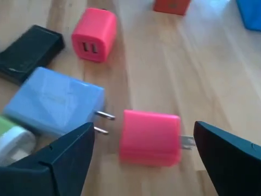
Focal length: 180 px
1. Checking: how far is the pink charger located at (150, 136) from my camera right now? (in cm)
Maybe 11.8 cm.
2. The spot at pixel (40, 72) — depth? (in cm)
Roughly 13.8 cm.
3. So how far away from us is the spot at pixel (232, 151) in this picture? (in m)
Its depth is about 0.072 m.
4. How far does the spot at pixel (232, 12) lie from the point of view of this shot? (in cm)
Roughly 25.4 cm from the viewpoint.
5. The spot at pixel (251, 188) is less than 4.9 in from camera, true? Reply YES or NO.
YES.
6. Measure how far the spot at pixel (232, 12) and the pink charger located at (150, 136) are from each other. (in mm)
244 mm
